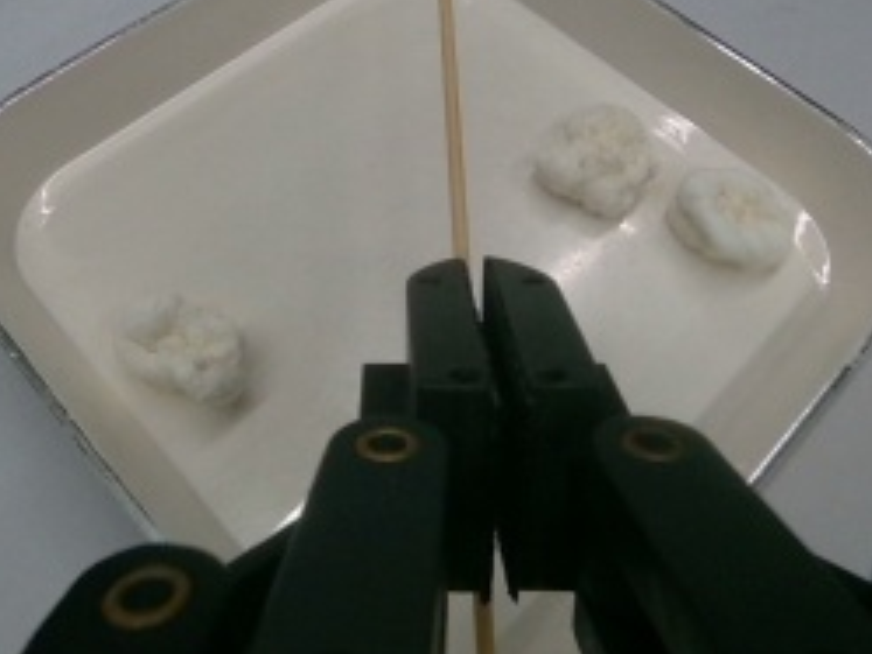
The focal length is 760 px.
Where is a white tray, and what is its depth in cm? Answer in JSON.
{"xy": [208, 166], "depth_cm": 16.6}
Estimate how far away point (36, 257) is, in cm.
15.4
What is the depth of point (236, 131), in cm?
17.1
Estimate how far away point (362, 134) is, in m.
0.171
